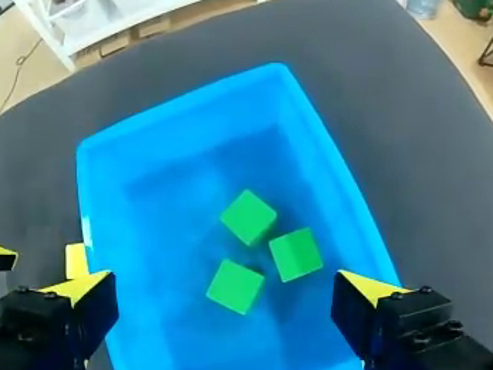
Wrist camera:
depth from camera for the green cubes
7.3in

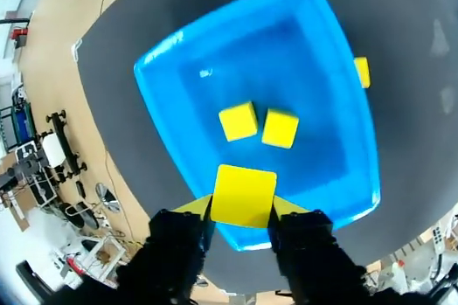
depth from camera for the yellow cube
3.7in

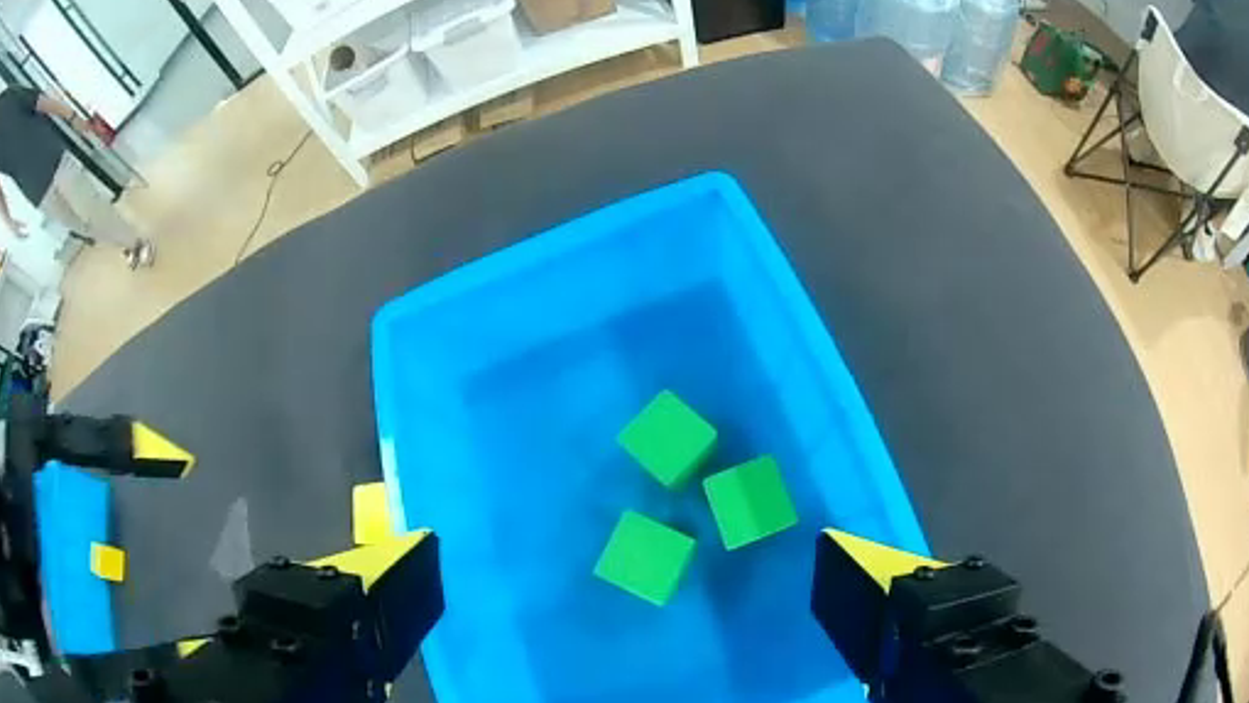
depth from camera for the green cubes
8.0in

